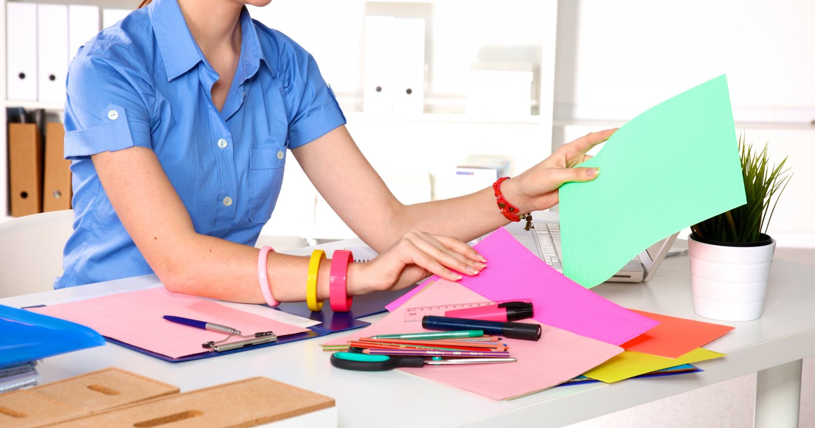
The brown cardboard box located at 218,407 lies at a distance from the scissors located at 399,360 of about 1 foot.
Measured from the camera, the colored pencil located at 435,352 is 4 feet away.
